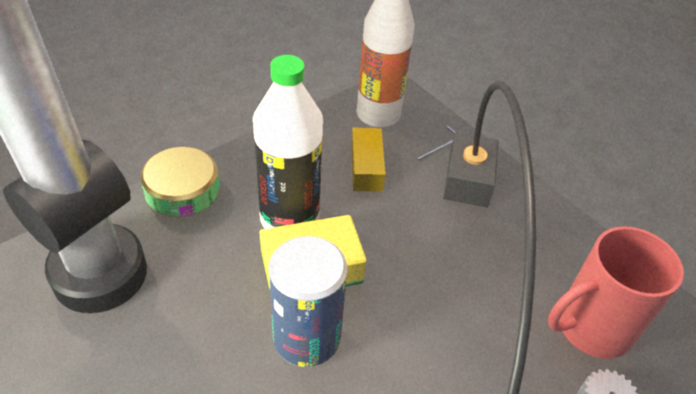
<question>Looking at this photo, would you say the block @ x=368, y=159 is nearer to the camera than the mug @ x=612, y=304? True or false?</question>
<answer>false</answer>
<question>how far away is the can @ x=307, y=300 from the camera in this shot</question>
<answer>Maybe 51.3 cm.</answer>
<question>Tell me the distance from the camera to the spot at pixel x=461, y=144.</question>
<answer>Depth: 76.2 cm.</answer>
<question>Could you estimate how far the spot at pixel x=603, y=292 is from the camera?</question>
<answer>56.9 cm from the camera.</answer>
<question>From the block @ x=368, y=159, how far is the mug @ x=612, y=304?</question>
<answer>roughly 31.5 cm</answer>
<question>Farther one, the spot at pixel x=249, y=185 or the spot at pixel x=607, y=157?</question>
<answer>the spot at pixel x=607, y=157</answer>
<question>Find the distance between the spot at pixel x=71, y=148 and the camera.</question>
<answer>About 51.4 cm from the camera.</answer>
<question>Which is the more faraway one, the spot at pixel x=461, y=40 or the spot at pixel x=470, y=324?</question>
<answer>The spot at pixel x=461, y=40, it's more distant.</answer>
